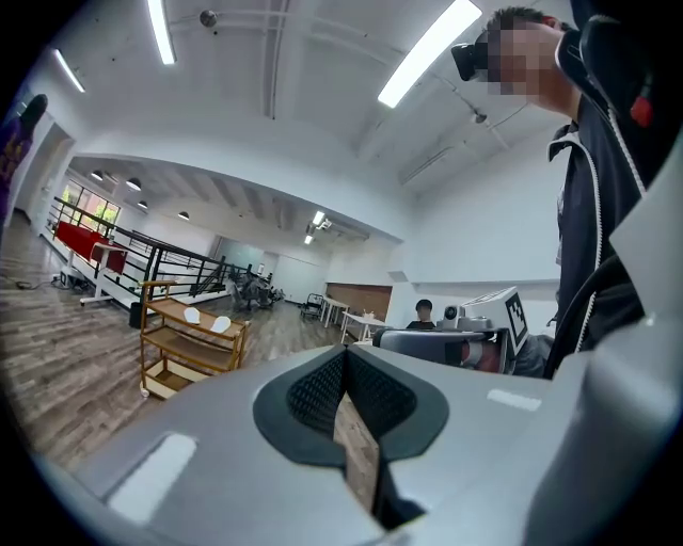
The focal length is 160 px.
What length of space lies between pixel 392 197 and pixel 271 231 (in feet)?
17.295

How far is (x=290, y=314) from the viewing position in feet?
16.252

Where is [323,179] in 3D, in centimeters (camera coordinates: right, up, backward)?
(-28.0, 126.4, -213.4)

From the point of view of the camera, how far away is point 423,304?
186.1 centimetres

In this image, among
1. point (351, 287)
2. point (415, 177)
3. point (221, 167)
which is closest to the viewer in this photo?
point (221, 167)

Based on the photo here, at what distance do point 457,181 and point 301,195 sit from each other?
2.220 meters

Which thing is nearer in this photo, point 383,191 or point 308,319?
point 383,191

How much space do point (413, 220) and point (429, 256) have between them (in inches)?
31.45

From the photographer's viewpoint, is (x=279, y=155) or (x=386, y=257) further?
(x=386, y=257)

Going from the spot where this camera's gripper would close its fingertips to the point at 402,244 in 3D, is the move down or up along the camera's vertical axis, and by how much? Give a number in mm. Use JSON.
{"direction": "up", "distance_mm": 423}

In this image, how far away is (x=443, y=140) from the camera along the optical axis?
1607mm

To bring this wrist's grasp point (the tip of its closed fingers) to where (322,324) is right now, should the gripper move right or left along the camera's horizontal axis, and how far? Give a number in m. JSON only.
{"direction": "left", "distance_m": 0.635}

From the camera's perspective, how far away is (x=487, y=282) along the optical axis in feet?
4.333

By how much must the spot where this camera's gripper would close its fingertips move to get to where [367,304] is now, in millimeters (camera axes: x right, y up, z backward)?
(564, -826, -3600)

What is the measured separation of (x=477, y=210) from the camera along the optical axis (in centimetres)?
152.7

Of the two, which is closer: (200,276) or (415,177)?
(415,177)

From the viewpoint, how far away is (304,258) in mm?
6402

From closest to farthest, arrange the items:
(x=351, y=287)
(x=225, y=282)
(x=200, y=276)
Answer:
(x=200, y=276)
(x=225, y=282)
(x=351, y=287)

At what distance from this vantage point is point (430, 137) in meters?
1.681

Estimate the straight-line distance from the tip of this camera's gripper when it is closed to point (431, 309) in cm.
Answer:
211.5

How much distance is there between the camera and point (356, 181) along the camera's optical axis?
7.532 feet

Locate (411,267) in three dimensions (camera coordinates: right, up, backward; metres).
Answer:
(1.039, 0.003, -2.345)

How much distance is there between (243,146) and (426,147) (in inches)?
104.56

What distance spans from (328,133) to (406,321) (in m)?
3.224

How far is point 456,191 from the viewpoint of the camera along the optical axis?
1.873 meters

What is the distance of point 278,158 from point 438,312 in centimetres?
306.7

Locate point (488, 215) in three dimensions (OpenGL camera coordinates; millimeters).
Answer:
(1615, 575, -1387)
